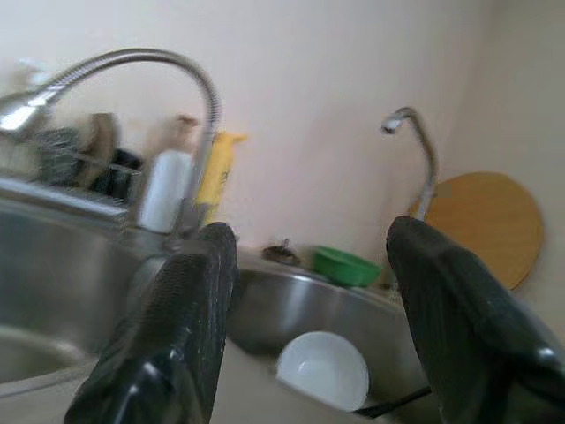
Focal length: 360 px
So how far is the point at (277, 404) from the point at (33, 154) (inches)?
The point at (277, 404) and the point at (33, 154) are 18.7in apart.
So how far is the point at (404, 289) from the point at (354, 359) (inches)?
The point at (404, 289) and the point at (354, 359) are 19.8in apart.
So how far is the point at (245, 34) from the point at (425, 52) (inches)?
The point at (245, 34) and the point at (425, 52) are 16.4in apart.
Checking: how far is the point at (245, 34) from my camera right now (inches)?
The point at (245, 34) is at a depth of 23.8in.
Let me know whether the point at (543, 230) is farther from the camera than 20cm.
yep
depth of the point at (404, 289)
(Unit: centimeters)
The point at (404, 289) sits 9.1cm from the camera.
